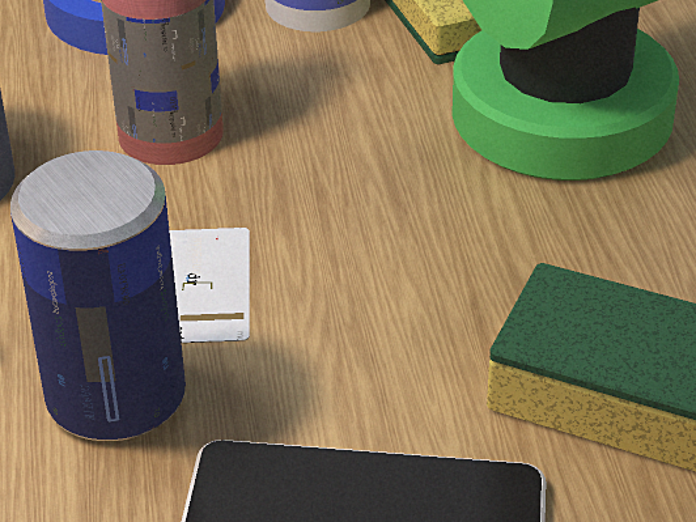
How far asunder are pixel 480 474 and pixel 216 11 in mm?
407

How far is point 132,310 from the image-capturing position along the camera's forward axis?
28.16 inches

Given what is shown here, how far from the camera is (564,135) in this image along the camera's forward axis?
2.905 feet

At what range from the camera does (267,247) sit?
34.20 inches

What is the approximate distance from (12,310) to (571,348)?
0.279 metres

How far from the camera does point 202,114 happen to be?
912 mm

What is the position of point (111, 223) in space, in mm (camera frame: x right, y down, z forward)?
(-98, -16, 692)

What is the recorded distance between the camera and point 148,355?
736mm

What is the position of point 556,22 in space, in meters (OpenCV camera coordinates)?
(0.103, -0.118, 0.840)

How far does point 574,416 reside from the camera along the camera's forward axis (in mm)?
756

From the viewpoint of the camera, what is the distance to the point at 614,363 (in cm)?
74.7

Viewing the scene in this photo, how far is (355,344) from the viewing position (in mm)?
812

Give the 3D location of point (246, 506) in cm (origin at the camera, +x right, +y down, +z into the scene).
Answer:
(-4.4, 10.6, 72.4)

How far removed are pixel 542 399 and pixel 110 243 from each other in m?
0.209

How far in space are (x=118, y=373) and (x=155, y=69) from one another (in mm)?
212

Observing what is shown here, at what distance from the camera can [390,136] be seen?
94.1cm
